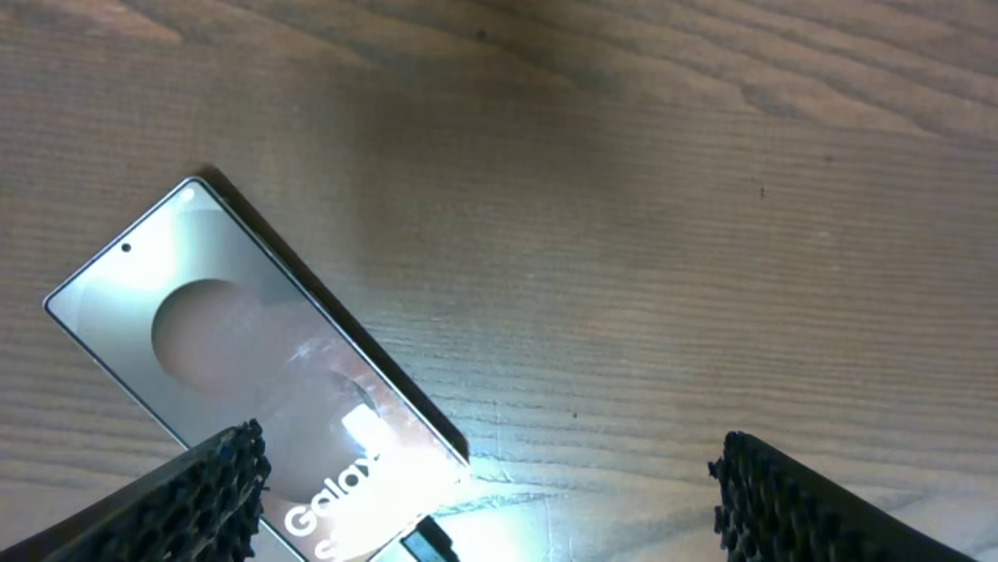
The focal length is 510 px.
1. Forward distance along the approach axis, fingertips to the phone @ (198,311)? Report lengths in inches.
4.0 inches
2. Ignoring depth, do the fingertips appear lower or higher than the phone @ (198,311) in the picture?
Lower
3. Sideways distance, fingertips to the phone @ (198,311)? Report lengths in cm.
Left: 11.8 centimetres
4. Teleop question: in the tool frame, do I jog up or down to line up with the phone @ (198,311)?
Down
